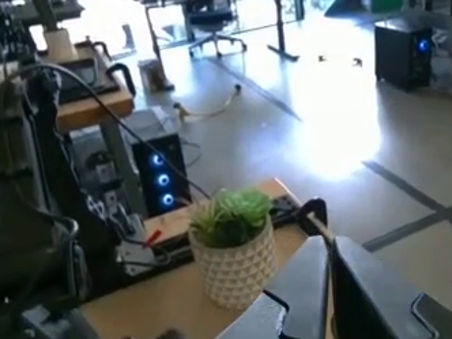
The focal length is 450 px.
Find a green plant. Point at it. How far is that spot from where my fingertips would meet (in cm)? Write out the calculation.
Where the fingertips would meet: pixel (335, 263), depth ≈ 10.9 cm
Green plant: pixel (229, 221), depth ≈ 67.8 cm
Forward = object depth − fingertip depth = 67.8 − 10.9 = 56.9 cm
Right of the fingertips ≈ -10.7 cm
Down from the fingertips ≈ 3.3 cm
Straight-line distance = √(forward² + right² + down²) = √(56.9² + (-10.7)² + 3.3²) = 58.0 cm
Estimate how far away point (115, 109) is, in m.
1.747
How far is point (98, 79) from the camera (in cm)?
198.7
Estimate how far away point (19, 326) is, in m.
0.376
